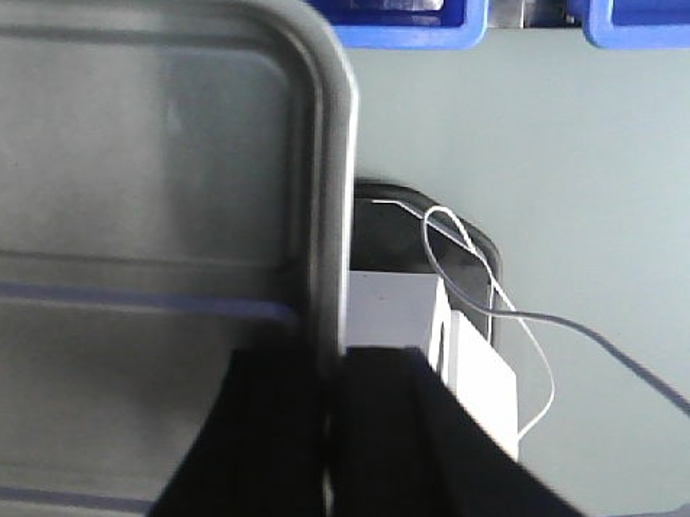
[request] Please tell me the depth of the surface at (484, 468) as seen from the camera. Use a full sentence.
[reply] The estimated depth of the surface at (484, 468) from the camera is 8.8 cm.
[request] Find the distance between the surface at (9, 481) and the camera. Use a full sentence.
[reply] The scene depth at the surface at (9, 481) is 15.8 cm.
[request] Estimate the distance that separates the surface at (154, 274) and the tray near (74, 128). Use a full sentence.
[reply] Measured in 3D, the distance from the surface at (154, 274) to the tray near (74, 128) is 3.0 cm.
[request] How far away does the tray near (74, 128) sit from the point where this was shot? Use a full sentence.
[reply] In camera coordinates, the tray near (74, 128) has a depth of 12.0 cm.
[request] What is the distance between the surface at (387, 73) and the surface at (99, 199), measured point to point? Use a full sentence.
[reply] The estimated distance from the surface at (99, 199) to the surface at (387, 73) is 101.8 cm.
[request] Distance to the surface at (658, 238) exceeds distance to the surface at (99, 199) by how much? Use a full sentence.
[reply] Measured from the camera, the surface at (658, 238) sits behind the surface at (99, 199) by 85.7 cm.
[request] depth of the surface at (441, 220)
Use a full sentence.
[reply] The depth of the surface at (441, 220) is 110.2 cm.
